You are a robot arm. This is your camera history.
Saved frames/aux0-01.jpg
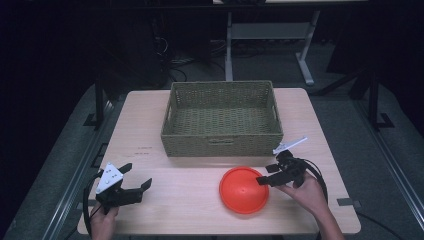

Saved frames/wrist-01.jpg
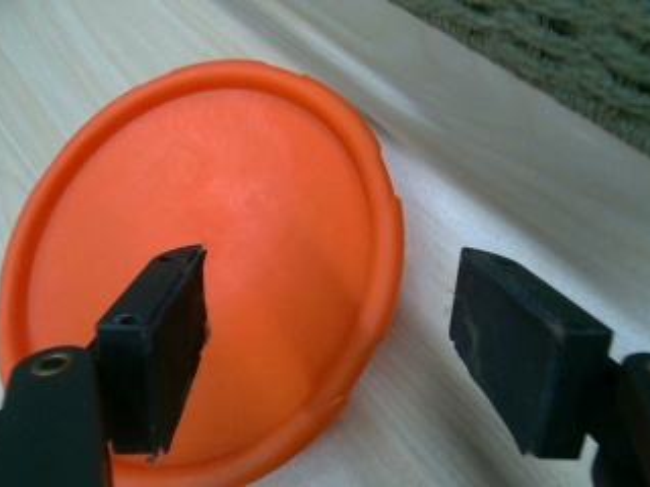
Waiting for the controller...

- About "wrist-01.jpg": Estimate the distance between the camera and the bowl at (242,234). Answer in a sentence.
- That's 6.0 inches.
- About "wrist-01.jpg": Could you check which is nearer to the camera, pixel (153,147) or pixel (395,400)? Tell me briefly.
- Going with pixel (395,400).
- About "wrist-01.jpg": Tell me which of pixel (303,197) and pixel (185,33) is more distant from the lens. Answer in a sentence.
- That's pixel (185,33).
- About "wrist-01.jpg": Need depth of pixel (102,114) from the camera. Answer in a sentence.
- It's 6.7 inches away.
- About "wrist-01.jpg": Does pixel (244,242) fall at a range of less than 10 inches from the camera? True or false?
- True
